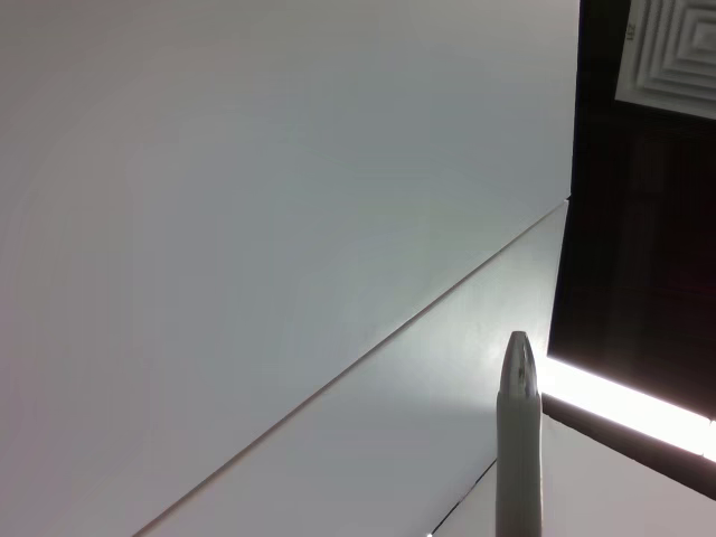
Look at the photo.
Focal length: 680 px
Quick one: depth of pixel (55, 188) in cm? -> 38.7 centimeters
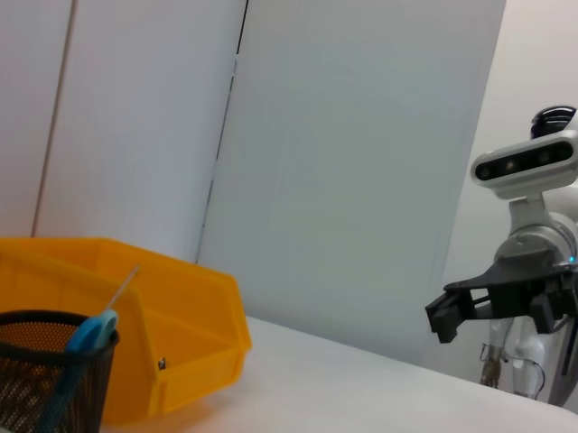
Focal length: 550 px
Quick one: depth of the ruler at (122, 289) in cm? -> 43.9 centimeters
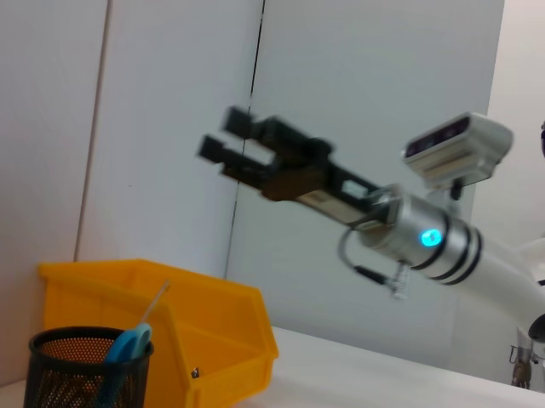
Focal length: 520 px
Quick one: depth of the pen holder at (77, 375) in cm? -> 32.5 centimeters
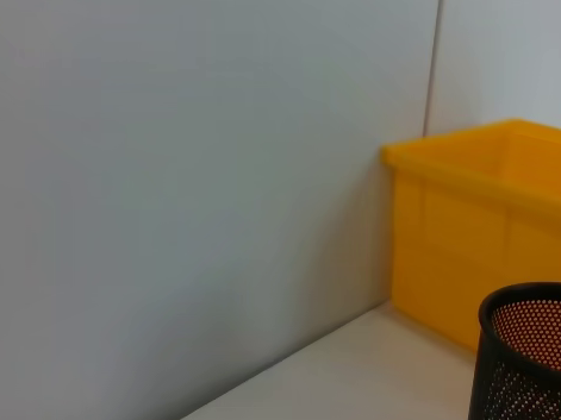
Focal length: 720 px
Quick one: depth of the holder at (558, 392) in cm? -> 27.0 centimeters
